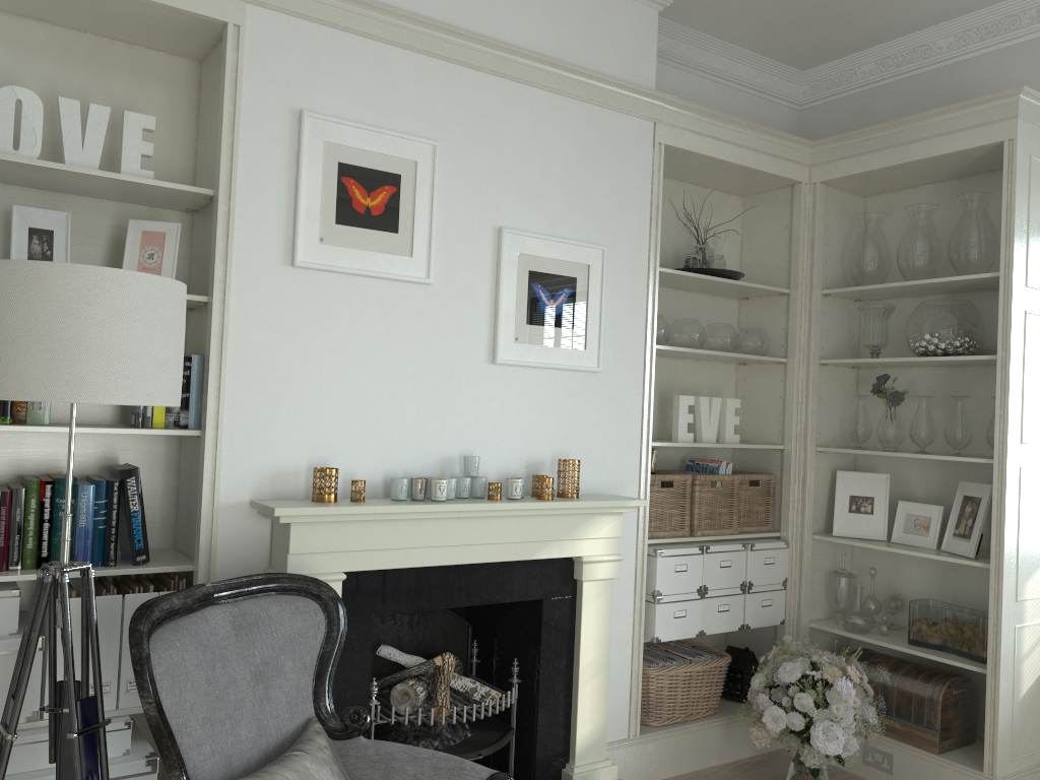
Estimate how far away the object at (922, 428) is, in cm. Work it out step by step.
Edges: (923, 396), (923, 452)
Actual size ≈ 24.8 cm
Size in pixels = 452 − 396 = 56 px
Focal length ≈ 900 px
Depth = focal length × actual size / size in pixels = 900 × 24.8 / 56 = 398.6 cm
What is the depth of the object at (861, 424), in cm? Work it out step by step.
Edges: (859, 394), (859, 447)
Actual size ≈ 24.7 cm
Size in pixels = 447 − 394 = 53 px
Depth = focal length × actual size / size in pixels = 900 × 24.7 / 53 = 419.4 cm
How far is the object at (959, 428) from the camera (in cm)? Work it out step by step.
Edges: (958, 396), (958, 453)
Actual size ≈ 24.1 cm
Size in pixels = 453 − 396 = 57 px
Depth = focal length × actual size / size in pixels = 900 × 24.1 / 57 = 380.5 cm
